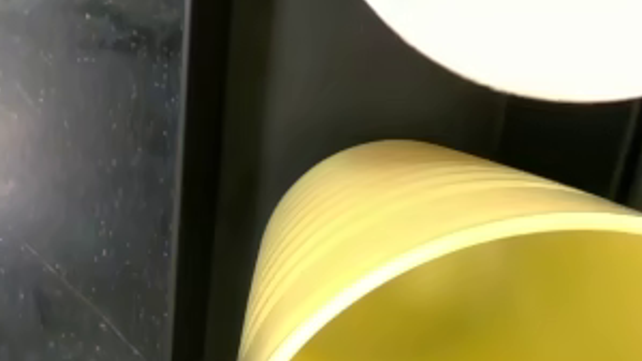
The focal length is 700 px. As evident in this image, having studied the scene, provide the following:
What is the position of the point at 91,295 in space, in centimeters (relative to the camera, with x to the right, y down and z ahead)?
(-6.2, 3.1, 17.9)

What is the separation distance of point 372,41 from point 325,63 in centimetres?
1.2

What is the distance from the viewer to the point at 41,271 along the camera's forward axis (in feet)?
0.576

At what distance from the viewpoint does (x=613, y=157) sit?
0.186m

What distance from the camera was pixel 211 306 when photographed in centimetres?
18.4

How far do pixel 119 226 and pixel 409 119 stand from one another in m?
0.078

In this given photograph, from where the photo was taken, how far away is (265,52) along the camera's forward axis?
0.169 m

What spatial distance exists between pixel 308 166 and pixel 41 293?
79 mm

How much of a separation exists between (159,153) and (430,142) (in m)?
0.068

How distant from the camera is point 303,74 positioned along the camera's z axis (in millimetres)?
172

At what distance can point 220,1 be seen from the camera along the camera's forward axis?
0.163 meters

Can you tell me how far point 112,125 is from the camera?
0.552ft

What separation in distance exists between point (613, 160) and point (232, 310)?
10.2 centimetres

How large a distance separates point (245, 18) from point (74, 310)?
8.9 cm

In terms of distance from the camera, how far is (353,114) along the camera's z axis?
177 millimetres

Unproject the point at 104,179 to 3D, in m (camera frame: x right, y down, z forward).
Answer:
(-0.055, 0.000, 0.171)

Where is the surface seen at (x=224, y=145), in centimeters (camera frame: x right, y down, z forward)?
(-2.5, -0.9, 17.4)

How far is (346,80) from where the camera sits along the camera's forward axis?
0.174 meters
